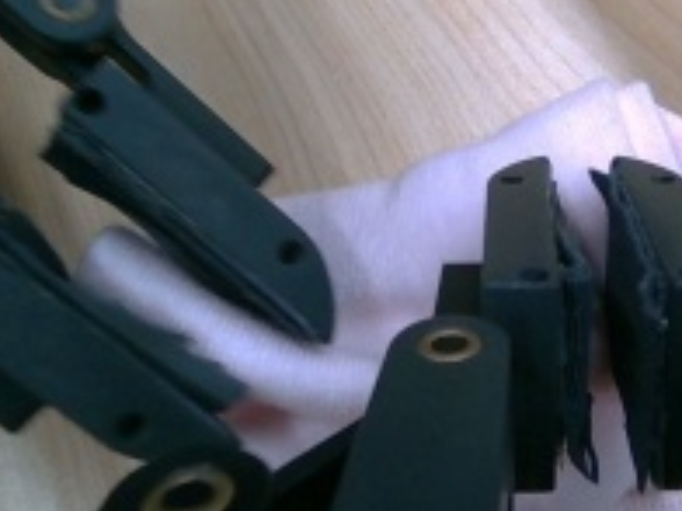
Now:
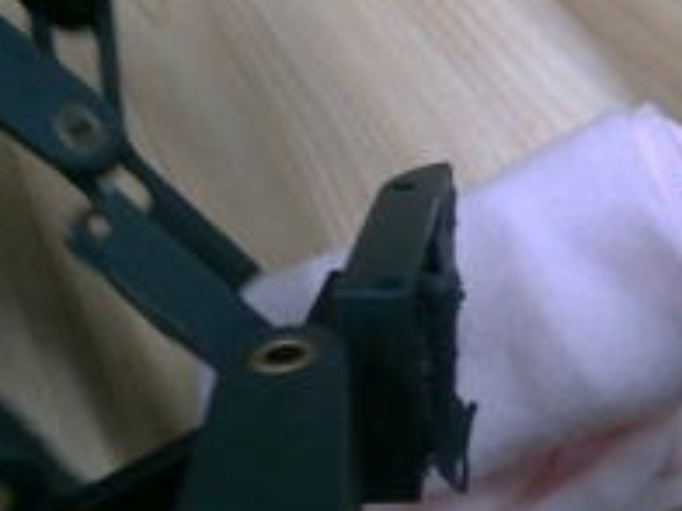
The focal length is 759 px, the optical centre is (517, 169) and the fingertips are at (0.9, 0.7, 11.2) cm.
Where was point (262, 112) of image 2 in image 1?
[232, 71]
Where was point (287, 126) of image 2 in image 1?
[258, 89]
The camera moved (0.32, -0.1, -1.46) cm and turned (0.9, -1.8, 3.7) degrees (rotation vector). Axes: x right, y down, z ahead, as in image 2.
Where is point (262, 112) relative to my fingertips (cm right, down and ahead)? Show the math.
In image 1: (232, 71)
Lens distortion: small
With the camera's turn undone = (232, 71) rotated by (-0.9, 1.8, -3.7) degrees = (254, 102)
Parallax in y = 102 − 112 = -10 px
Pixels from centre = 102 − 169 = -67 px
Depth = (focal length × move down − pixels from centre × move ahead) ÷ parallax = (759 × (-0.1) − (-67) × (-1.46)) ÷ (-10) = (-75.9 − 97.82) ÷ (-10) = -173.72 ÷ (-10) = 17.4 cm
Right of the camera = (x − centre x) × depth ÷ focal length = (262 − 517) × 17.4 ÷ 759 = -5.8 cm
Down from the camera = (y − centre y) × depth ÷ focal length = (112 − 169) × 17.4 ÷ 759 = -1.3 cm
From the fingertips = (right, down, depth) − fingertips = (-5.8, -1.3, 17.4) − (0.9, 0.7, 11.2) = (-6.7, -2.0, 6.2) cm
Would closing now pinch that exact spot? no
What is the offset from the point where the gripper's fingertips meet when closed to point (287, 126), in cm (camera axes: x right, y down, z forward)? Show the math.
In image 1: (258, 89)
Lens distortion: small
With the camera's turn undone = (258, 89) rotated by (-0.9, 1.8, -3.7) degrees = (280, 118)
Parallax in y = 118 − 126 = -8 px, too small to triangulate
Depth ≈ 16.9 cm
Right of the camera = (x − centre x) × depth ÷ focal length = (287 − 517) × 16.9 ÷ 759 = -5.1 cm
Down from the camera = (y − centre y) × depth ÷ focal length = (126 − 169) × 16.9 ÷ 759 = -1.0 cm
From the fingertips = (right, down, depth) − fingertips = (-5.1, -1.0, 16.9) − (0.9, 0.7, 11.2) = (-6.0, -1.7, 5.7) cm
Would closing now pinch that exact spot? no
